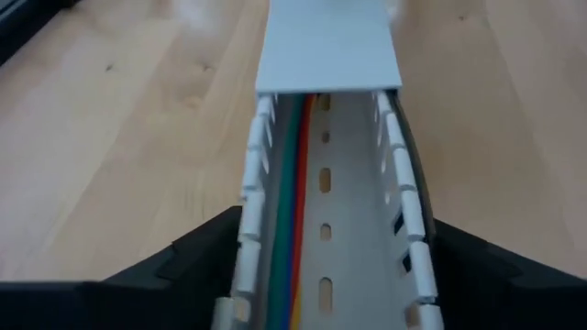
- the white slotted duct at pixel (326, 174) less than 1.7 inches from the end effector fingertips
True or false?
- true
